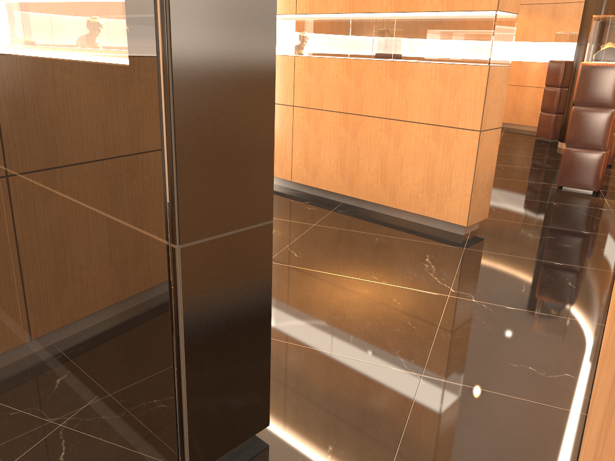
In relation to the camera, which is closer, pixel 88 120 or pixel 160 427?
pixel 88 120

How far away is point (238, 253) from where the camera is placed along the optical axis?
71.2 inches

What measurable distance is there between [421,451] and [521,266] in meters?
2.36

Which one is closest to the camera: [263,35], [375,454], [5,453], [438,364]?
[5,453]

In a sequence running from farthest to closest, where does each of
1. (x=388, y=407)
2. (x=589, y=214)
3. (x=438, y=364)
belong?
(x=589, y=214)
(x=438, y=364)
(x=388, y=407)

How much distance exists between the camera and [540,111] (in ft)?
37.7

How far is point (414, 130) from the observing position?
4.79 metres

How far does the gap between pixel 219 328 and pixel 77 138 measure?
82 cm

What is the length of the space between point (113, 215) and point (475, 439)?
67.8 inches

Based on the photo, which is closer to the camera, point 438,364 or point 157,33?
point 157,33

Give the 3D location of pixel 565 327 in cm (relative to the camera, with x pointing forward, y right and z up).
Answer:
(318, 154, -58)

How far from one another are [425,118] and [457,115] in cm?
31

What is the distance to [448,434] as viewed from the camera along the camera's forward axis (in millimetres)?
2244

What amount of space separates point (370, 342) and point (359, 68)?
3.02 meters

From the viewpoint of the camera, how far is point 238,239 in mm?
1790

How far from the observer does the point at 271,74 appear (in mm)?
1720

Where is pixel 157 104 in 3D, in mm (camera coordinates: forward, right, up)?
(1469, -415, 349)

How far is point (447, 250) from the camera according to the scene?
4.36 meters

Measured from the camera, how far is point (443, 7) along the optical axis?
4.37 m

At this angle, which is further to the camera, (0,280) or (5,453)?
(5,453)

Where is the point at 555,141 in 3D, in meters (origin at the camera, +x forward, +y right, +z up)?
(10.40, 4.84, 1.74)

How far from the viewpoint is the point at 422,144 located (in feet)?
15.6

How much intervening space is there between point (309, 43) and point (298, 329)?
343 cm
